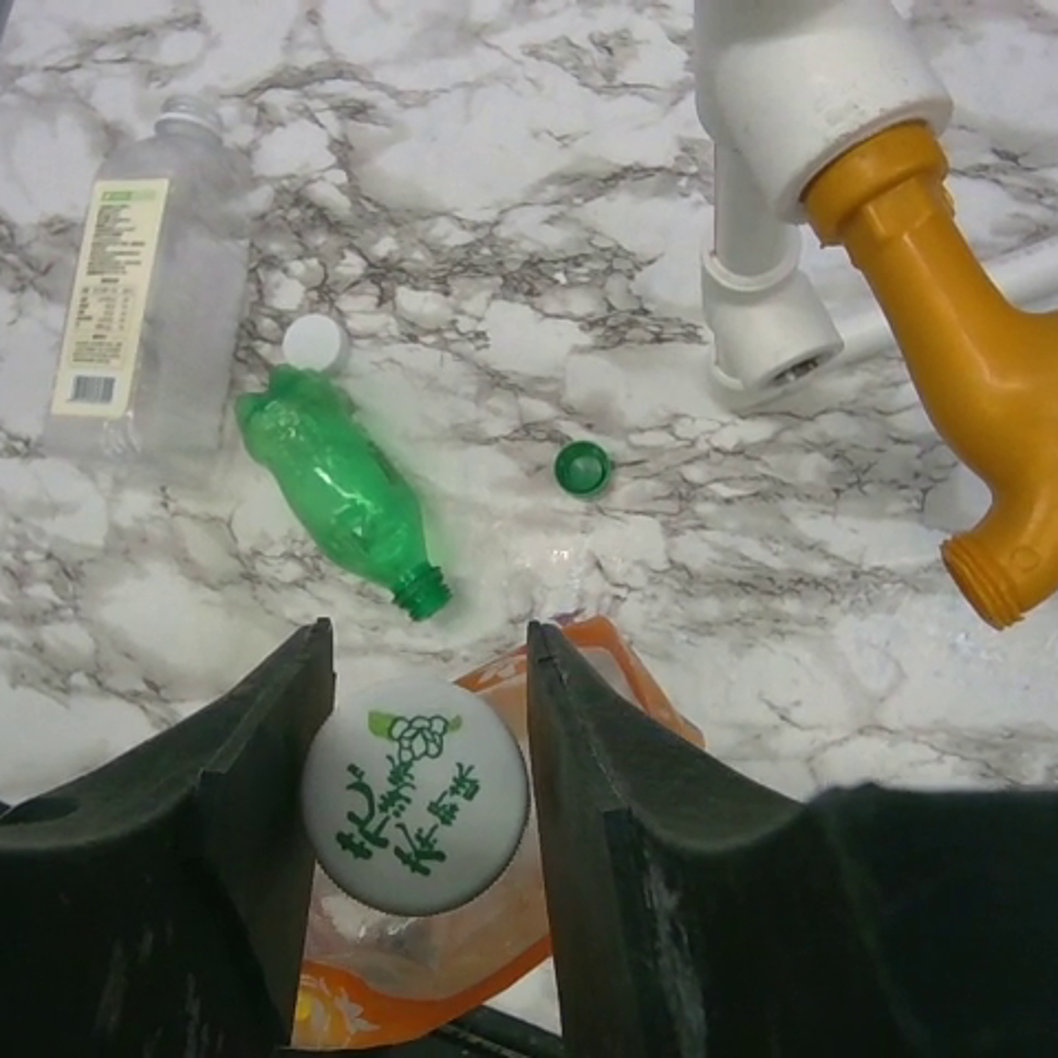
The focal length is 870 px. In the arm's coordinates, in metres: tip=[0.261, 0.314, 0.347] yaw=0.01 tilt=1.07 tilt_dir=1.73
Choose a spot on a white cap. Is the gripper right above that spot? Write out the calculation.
White cap: at (415, 794)
Going straight down, the gripper lands at: (621, 678)
Gap right in the image ≈ 0.010 m (measured in the arm's xy plane; from this camera angle, the point appears left of the landing spot)
Gap up in the image ≈ -0.020 m
Image right, in the arm's axes = (cos(yaw), sin(yaw)) = (cos(0.01), sin(0.01)) = (1.000, 0.010)
Image up, in the arm's axes = (-sin(yaw), cos(yaw)) = (-0.010, 1.000)
Move = gap right × image right + gap up × image up = 0.010 × (1.000, 0.010) + (-0.020) × (-0.010, 1.000) = (0.010, -0.020) m
New position = tip + move = (0.261, 0.314) + (0.010, -0.020) = (0.271, 0.294) m
Distance to move = √(0.010² + (-0.020)²) = 0.022 m
Lined up (within 0.02 m)? 0.022 ≥ 0.02, so no
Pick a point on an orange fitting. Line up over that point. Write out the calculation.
Orange fitting: at (1037, 395)
Going straight down, the gripper lands at: (621, 678)
Gap right in the image ≈ 0.108 m
Gap up in the image ≈ 0.045 m
Image right, in the arm's axes = (cos(yaw), sin(yaw)) = (cos(0.01), sin(0.01)) = (1.000, 0.010)
Image up, in the arm's axes = (-sin(yaw), cos(yaw)) = (-0.010, 1.000)
Move = gap right × image right + gap up × image up = 0.108 × (1.000, 0.010) + 0.045 × (-0.010, 1.000) = (0.108, 0.046) m
New position = tip + move = (0.261, 0.314) + (0.108, 0.046) = (0.369, 0.360) m
Distance to move = √(0.108² + 0.046²) = 0.117 m
Lined up to begin with (within 0.02 m)? 0.117 ≥ 0.02, so no
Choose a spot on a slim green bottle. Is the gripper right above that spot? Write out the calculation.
Slim green bottle: at (351, 497)
Going straight down, the gripper lands at: (621, 678)
Gap right in the image ≈ -0.131 m
Gap up in the image ≈ 0.096 m
Image right, in the arm's axes = (cos(yaw), sin(yaw)) = (cos(0.01), sin(0.01)) = (1.000, 0.010)
Image up, in the arm's axes = (-sin(yaw), cos(yaw)) = (-0.010, 1.000)
Move = gap right × image right + gap up × image up = -0.131 × (1.000, 0.010) + 0.096 × (-0.010, 1.000) = (-0.132, 0.095) m
New position = tip + move = (0.261, 0.314) + (-0.132, 0.095) = (0.129, 0.409) m
Distance to move = √((-0.132)² + 0.095²) = 0.163 m
Lined up (within 0.02 m)? 0.163 ≥ 0.02, so no
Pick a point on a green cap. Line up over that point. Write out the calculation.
Green cap: at (580, 463)
Going straight down, the gripper lands at: (621, 678)
Gap right in the image ≈ -0.015 m
Gap up in the image ≈ 0.116 m
Image right, in the arm's axes = (cos(yaw), sin(yaw)) = (cos(0.01), sin(0.01)) = (1.000, 0.010)
Image up, in the arm's axes = (-sin(yaw), cos(yaw)) = (-0.010, 1.000)
Move = gap right × image right + gap up × image up = -0.015 × (1.000, 0.010) + 0.116 × (-0.010, 1.000) = (-0.016, 0.116) m
New position = tip + move = (0.261, 0.314) + (-0.016, 0.116) = (0.245, 0.430) m
Distance to move = √((-0.016)² + 0.116²) = 0.117 m
Lined up to begin with (within 0.02 m)? 0.117 ≥ 0.02, so no
